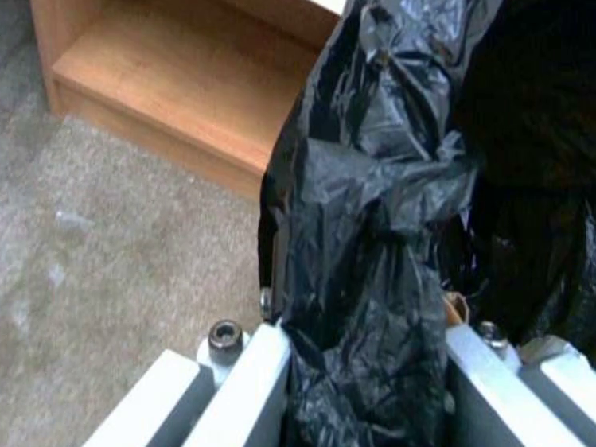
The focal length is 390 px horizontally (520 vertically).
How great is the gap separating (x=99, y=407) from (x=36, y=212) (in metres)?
0.228

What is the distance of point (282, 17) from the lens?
0.768 metres

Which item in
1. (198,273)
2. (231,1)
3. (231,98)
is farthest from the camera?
(231,1)

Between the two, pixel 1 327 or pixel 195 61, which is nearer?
pixel 1 327

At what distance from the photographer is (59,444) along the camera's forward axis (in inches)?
16.15

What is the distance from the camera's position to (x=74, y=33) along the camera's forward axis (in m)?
0.583

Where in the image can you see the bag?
(390, 173)

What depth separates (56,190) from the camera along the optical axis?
0.547 metres

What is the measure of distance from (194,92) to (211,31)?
0.142m

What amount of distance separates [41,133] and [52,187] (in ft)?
0.280

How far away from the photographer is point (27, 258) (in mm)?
491

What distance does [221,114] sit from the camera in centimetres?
61.1

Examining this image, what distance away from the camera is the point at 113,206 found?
561 mm

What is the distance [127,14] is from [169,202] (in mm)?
272

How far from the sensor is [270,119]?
0.638 meters

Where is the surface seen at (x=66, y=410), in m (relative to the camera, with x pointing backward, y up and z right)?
(-0.427, -0.154, -0.256)

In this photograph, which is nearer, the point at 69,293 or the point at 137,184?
the point at 69,293

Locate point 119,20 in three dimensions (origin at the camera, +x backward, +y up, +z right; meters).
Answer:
(-0.648, 0.256, -0.299)
